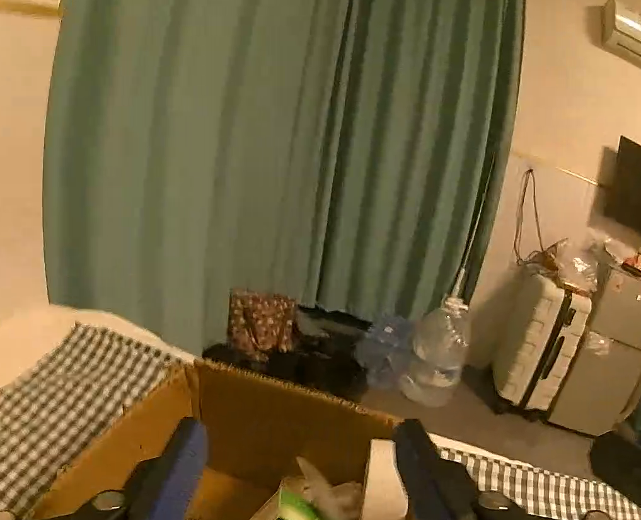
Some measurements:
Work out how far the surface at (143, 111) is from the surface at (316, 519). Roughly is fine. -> 0.9m
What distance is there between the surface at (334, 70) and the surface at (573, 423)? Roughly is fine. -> 2.1m
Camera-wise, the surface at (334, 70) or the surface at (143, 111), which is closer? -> the surface at (143, 111)
